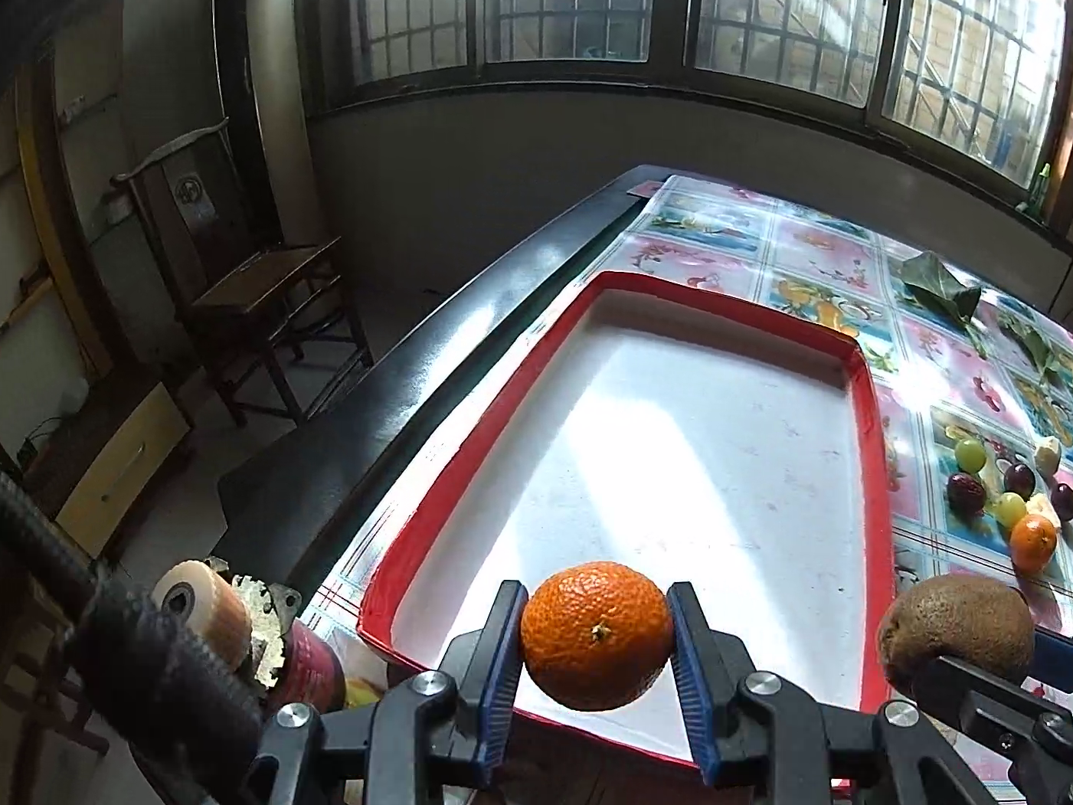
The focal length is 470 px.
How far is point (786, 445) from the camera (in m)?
0.263
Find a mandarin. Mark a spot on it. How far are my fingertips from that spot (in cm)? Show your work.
Where the fingertips would meet: at (596, 595), depth ≈ 13.1 cm
Mandarin: at (595, 626), depth ≈ 9.8 cm
Ahead = object depth − fingertip depth = 9.8 − 13.1 = -3.3 cm
Right of the fingertips ≈ 0.0 cm
Down from the fingertips ≈ -0.2 cm
Straight-line distance = √(ahead² + right² + down²) = √((-3.3)² + 0.0² + (-0.2)²) = 3.3 cm
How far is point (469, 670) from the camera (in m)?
0.087
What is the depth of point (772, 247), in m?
0.464
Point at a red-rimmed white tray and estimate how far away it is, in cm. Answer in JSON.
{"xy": [676, 433], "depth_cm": 26.4}
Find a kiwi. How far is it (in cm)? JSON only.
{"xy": [978, 619], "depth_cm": 10.1}
